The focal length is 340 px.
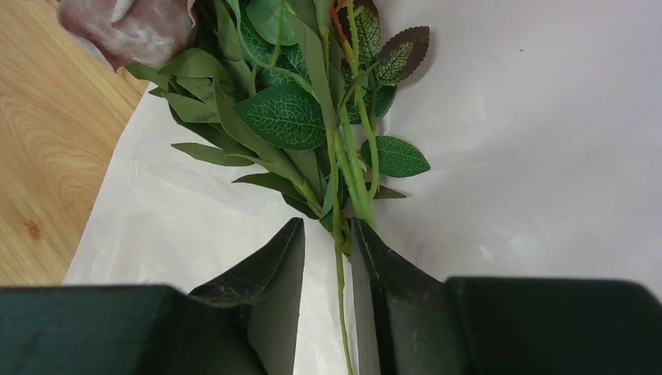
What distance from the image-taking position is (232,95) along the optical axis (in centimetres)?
14.8

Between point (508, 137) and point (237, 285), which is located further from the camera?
point (508, 137)

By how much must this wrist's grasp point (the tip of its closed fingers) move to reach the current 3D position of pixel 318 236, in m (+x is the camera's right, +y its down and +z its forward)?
(0.001, 0.009, 0.026)

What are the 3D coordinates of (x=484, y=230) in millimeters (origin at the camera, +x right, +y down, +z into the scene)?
(72, 21, 154)

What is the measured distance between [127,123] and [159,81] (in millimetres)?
66

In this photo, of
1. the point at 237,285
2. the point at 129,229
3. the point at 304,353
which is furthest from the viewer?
the point at 129,229

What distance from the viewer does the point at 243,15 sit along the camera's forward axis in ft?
0.470

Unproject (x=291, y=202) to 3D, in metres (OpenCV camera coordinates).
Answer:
(-0.017, 0.008, 0.161)

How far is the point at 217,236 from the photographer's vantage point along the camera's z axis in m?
0.195

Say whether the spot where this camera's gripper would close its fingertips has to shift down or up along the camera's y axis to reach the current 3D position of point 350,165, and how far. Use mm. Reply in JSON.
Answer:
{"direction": "up", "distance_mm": 27}

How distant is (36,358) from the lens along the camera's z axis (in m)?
0.030

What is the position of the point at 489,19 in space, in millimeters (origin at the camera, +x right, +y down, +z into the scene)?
(70, -72, 144)

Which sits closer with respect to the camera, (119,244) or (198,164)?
(198,164)

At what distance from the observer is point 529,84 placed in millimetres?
143

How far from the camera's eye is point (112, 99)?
20.8cm

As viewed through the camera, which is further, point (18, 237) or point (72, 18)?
point (18, 237)

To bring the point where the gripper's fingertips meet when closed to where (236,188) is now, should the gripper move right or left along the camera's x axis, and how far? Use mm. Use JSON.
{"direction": "left", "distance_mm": 45}

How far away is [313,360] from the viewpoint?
0.609ft

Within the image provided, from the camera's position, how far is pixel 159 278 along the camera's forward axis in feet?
0.702

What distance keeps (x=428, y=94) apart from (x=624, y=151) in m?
0.082

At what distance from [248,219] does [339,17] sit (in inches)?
4.44

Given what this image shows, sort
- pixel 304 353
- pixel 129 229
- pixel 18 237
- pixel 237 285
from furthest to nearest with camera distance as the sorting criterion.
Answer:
pixel 18 237 > pixel 129 229 > pixel 304 353 > pixel 237 285

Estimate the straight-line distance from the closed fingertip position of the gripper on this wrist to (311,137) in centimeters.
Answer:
4.0

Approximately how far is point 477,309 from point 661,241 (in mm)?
159

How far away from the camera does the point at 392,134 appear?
0.161m

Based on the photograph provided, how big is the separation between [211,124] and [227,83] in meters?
0.021

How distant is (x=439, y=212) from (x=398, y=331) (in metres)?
0.116
